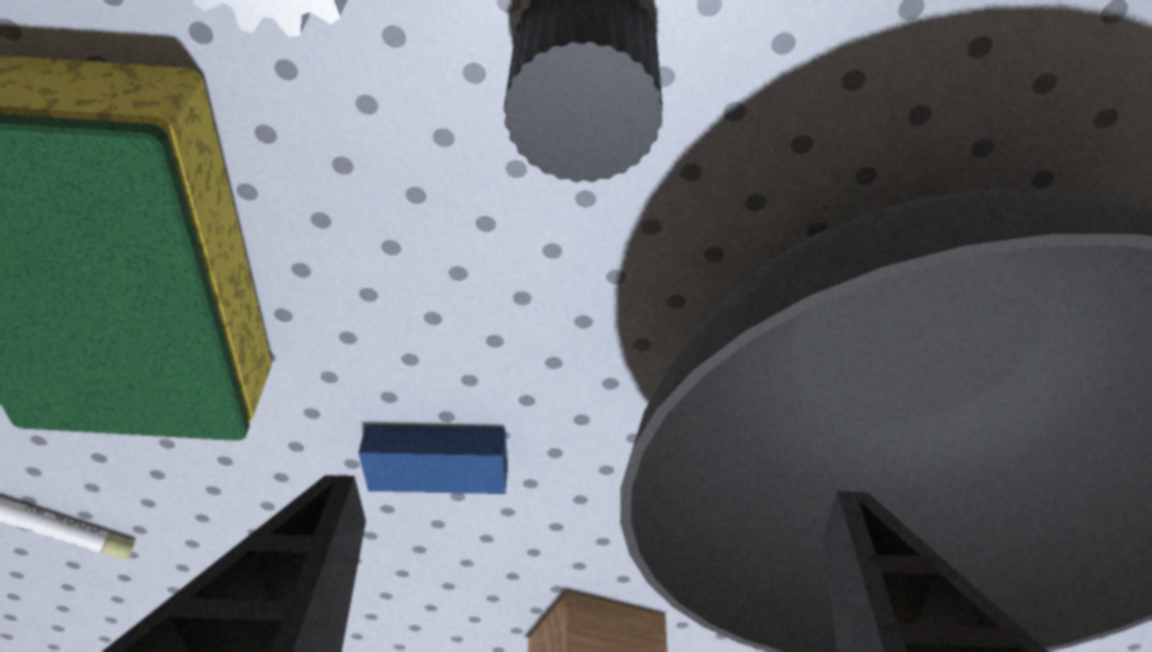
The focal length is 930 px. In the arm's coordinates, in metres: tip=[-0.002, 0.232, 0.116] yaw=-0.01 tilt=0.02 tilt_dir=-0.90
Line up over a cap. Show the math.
Cap: pixel (584, 87)
Spot straight below the gripper: (599, 107)
Error right in the image ≈ -0.003 m
Error up in the image ≈ 0.005 m
Image right, in the arm's axes = (cos(yaw), sin(yaw)) = (cos(-0.01), sin(-0.01)) = (1.000, -0.010)
Image up, in the arm's axes = (-sin(yaw), cos(yaw)) = (0.010, 1.000)
Move = error right * image right + error up * image up = -0.003 * (1.000, -0.010) + 0.005 * (0.010, 1.000) = (-0.003, 0.005) m
New position = tip + move = (-0.002, 0.232) + (-0.003, 0.005) = (-0.005, 0.237) m
Distance to move = sqrt((-0.003)^2 + 0.005^2) = 0.006 m
Lined up before the move (within 0.02 m)? 0.006 < 0.02, so yes
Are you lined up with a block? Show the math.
Block: pixel (434, 459)
Spot straight below the gripper: (599, 107)
Error right in the image ≈ -0.055 m
Error up in the image ≈ -0.151 m
Image right, in the arm's axes = (cos(yaw), sin(yaw)) = (cos(-0.01), sin(-0.01)) = (1.000, -0.010)
Image up, in the arm's axes = (-sin(yaw), cos(yaw)) = (0.010, 1.000)
Move = error right * image right + error up * image up = -0.055 * (1.000, -0.010) + (-0.151) * (0.010, 1.000) = (-0.057, -0.150) m
New position = tip + move = (-0.002, 0.232) + (-0.057, -0.150) = (-0.059, 0.082) m
Distance to move = sqrt((-0.057)^2 + (-0.150)^2) = 0.160 m
Lined up (within 0.02 m)? 0.160 >= 0.02, so no
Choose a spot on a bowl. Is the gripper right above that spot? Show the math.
Bowl: pixel (914, 419)
Spot straight below the gripper: (599, 107)
Error right in the image ≈ 0.109 m
Error up in the image ≈ -0.134 m
Image right, in the arm's axes = (cos(yaw), sin(yaw)) = (cos(-0.01), sin(-0.01)) = (1.000, -0.010)
Image up, in the arm's axes = (-sin(yaw), cos(yaw)) = (0.010, 1.000)
Move = error right * image right + error up * image up = 0.109 * (1.000, -0.010) + (-0.134) * (0.010, 1.000) = (0.108, -0.135) m
New position = tip + move = (-0.002, 0.232) + (0.108, -0.135) = (0.106, 0.097) m
Distance to move = sqrt(0.108^2 + (-0.135)^2) = 0.173 m
Lined up (within 0.02 m)? 0.173 >= 0.02, so no
